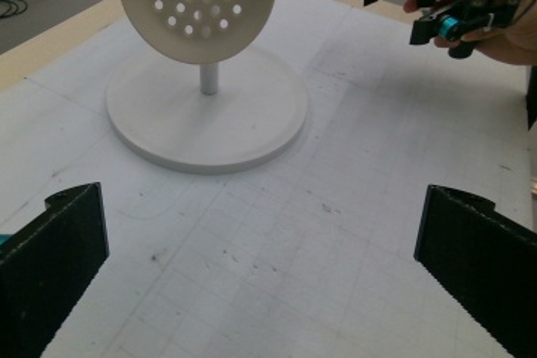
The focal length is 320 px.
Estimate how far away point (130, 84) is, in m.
0.34
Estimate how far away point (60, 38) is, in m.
0.40
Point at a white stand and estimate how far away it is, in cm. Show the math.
Location: (200, 133)
Endpoints: (110, 114), (306, 108)
Size in the image = sqrt((306 - 110)^2 + (114 - 108)^2) = 196 px
Real size ≈ 19.6 cm
Depth = focal length * real size / size in the image = 320 * 19.6 / 196 = 32.0 cm
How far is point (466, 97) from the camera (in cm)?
38.5
